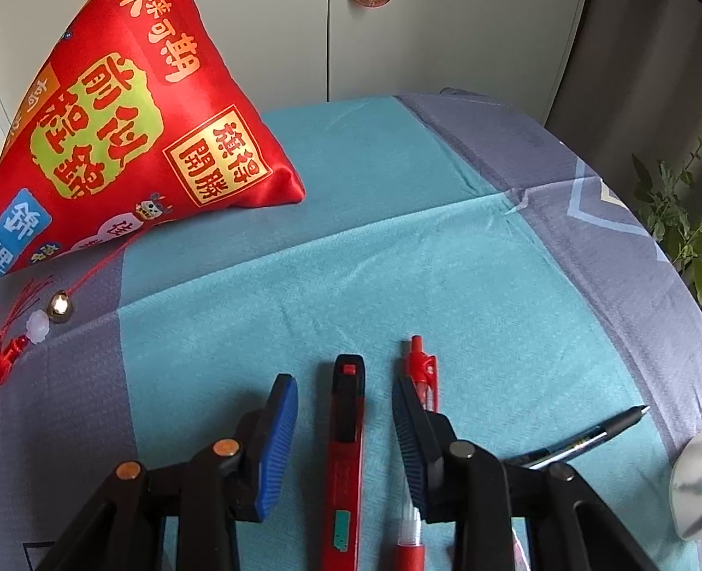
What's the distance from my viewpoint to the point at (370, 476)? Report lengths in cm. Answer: 11.5 cm.
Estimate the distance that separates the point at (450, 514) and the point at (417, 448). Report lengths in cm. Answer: 2.1 cm.
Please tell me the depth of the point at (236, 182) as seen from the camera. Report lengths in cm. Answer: 16.6 cm.
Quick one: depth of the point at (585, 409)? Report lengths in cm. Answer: 13.0 cm.
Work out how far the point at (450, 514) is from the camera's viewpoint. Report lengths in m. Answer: 0.067 m.
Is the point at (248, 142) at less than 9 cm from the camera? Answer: No.
